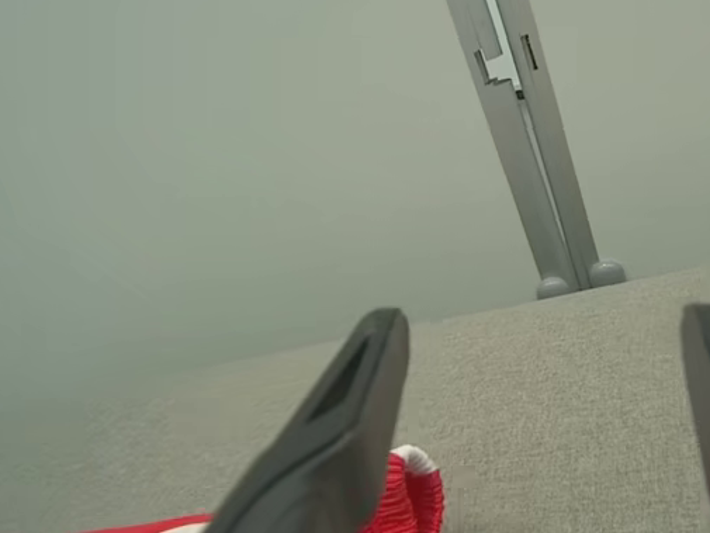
Depth-wise, of pixel (526, 460) and pixel (449, 248), the nearer is pixel (526, 460).
